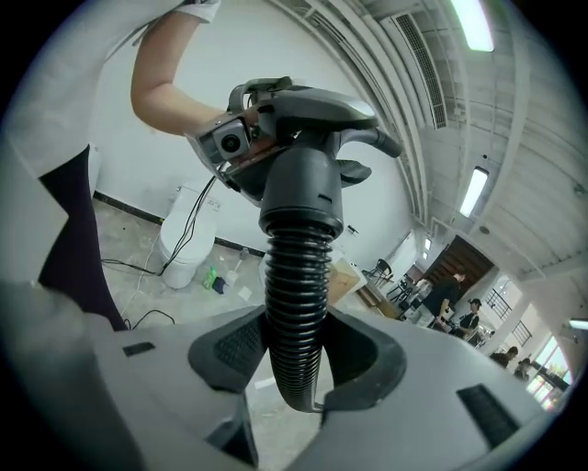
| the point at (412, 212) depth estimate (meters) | 3.18 |
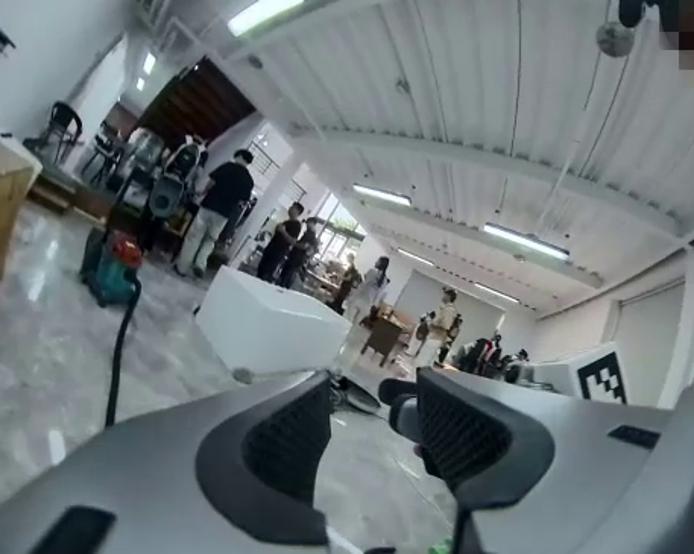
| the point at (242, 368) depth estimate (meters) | 1.57 |
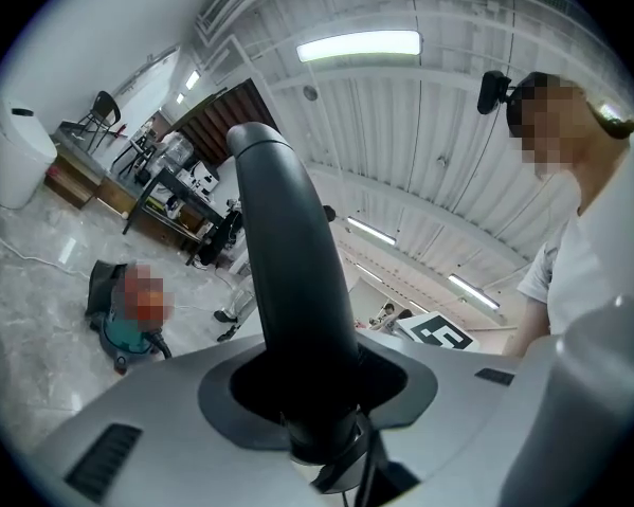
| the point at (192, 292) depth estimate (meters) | 1.51 |
